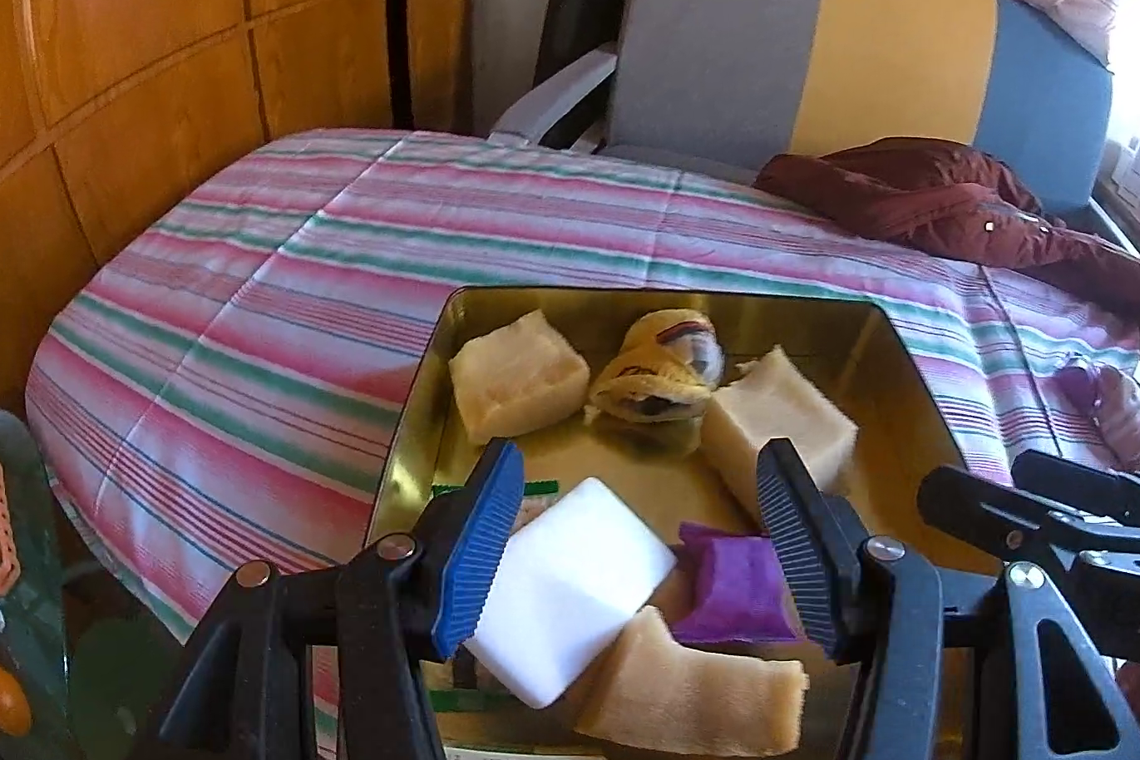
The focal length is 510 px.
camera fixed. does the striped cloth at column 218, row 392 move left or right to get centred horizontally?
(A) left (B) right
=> (B)
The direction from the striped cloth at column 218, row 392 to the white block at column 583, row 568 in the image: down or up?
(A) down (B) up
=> (A)
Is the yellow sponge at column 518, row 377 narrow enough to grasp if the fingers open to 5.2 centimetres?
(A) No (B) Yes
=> (A)
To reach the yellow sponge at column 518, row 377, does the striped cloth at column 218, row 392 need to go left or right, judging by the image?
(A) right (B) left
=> (A)
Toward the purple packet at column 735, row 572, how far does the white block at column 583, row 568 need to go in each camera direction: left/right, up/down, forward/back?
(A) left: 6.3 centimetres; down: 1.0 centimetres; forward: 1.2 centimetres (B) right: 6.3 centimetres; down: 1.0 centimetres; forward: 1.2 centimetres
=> (B)
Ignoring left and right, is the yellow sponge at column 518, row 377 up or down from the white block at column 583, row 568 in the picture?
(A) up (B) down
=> (A)
